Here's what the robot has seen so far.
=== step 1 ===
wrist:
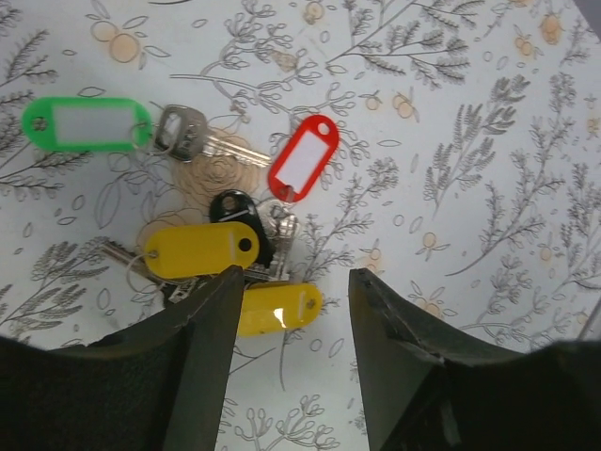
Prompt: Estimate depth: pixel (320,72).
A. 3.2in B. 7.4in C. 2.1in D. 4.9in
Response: B.

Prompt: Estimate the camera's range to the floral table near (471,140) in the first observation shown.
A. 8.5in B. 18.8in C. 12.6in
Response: A.

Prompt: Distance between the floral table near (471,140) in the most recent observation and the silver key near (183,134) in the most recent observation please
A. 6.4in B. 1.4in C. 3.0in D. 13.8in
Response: A.

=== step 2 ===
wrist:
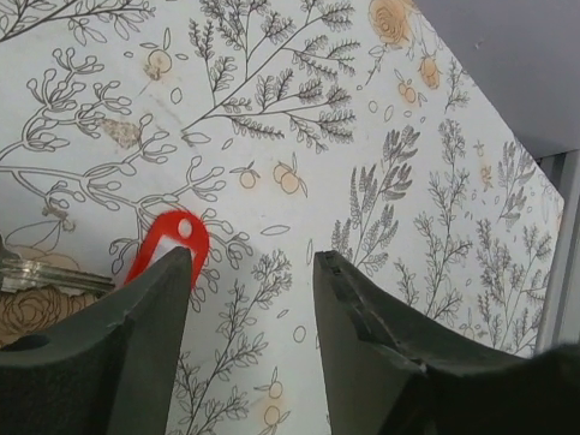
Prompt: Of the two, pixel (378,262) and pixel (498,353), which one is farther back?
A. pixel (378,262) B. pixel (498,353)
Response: A.

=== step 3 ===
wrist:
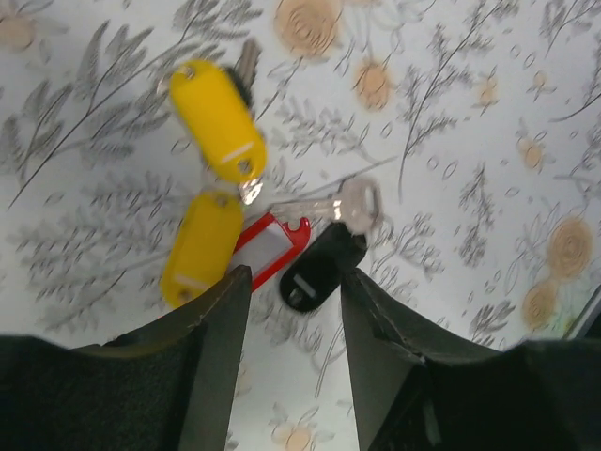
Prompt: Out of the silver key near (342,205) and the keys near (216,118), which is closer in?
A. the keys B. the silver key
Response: A.

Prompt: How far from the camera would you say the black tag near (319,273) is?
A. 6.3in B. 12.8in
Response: A.

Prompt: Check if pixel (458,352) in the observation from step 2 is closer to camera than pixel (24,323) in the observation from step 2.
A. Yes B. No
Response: A.

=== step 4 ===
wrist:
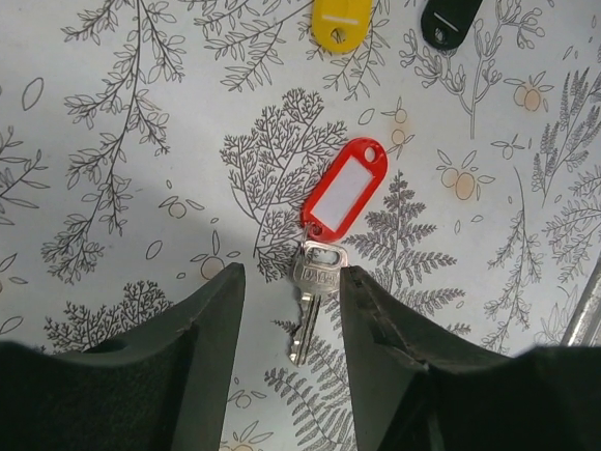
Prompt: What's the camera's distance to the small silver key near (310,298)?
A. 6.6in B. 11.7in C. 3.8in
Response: A.

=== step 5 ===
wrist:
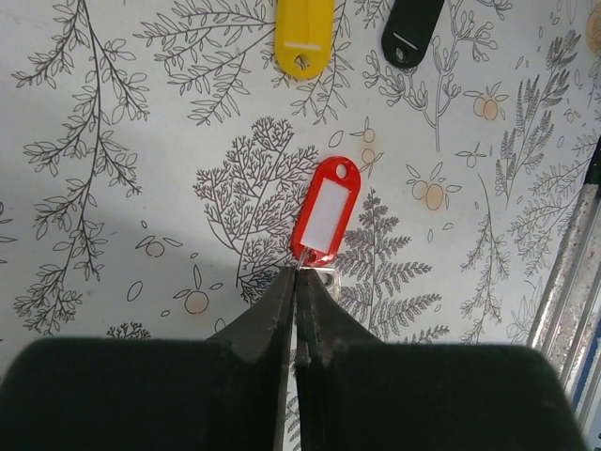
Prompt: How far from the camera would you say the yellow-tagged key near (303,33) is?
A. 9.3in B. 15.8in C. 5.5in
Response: C.

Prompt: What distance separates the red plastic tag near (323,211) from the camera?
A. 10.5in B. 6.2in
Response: B.

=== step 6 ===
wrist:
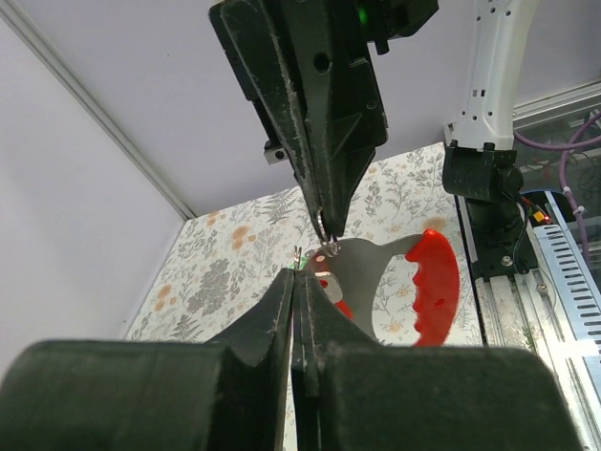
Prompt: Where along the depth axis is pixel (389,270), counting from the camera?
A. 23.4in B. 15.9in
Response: A.

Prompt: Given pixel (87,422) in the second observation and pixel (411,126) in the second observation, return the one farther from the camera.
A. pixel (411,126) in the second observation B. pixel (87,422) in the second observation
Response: A.

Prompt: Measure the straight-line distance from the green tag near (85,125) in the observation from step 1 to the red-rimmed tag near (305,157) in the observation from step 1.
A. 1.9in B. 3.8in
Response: B.

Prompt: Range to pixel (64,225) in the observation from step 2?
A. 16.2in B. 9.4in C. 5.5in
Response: C.

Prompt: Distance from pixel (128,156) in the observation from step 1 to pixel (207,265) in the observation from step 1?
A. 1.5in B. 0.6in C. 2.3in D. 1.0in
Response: C.

